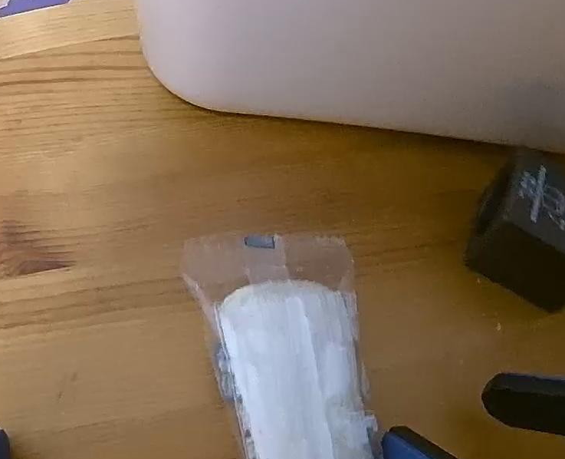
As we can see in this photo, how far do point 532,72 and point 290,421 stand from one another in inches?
5.29

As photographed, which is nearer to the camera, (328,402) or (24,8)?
(328,402)

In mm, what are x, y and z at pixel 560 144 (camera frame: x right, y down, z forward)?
(116, -37, 217)

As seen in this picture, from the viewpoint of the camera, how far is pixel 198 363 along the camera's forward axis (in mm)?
177

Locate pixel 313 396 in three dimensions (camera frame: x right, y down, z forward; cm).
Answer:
(0.8, 4.0, 13.6)

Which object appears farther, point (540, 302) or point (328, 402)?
point (540, 302)

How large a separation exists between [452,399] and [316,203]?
8.1cm

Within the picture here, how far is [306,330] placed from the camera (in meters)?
0.143

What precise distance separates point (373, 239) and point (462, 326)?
0.043 meters

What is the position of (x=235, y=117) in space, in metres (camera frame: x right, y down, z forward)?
(-0.017, -0.042, 0.214)

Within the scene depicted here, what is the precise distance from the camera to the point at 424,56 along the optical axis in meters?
0.169

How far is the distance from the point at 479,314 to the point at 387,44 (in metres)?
0.094

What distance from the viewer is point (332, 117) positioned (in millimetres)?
203

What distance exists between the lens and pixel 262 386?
0.443 feet

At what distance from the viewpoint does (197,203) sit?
196 millimetres

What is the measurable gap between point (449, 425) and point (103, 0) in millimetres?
225

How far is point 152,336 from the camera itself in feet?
0.575

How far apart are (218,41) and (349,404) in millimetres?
110

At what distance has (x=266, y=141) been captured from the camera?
0.691 feet

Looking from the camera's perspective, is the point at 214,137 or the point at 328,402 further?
the point at 214,137

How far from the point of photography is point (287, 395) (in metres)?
0.135
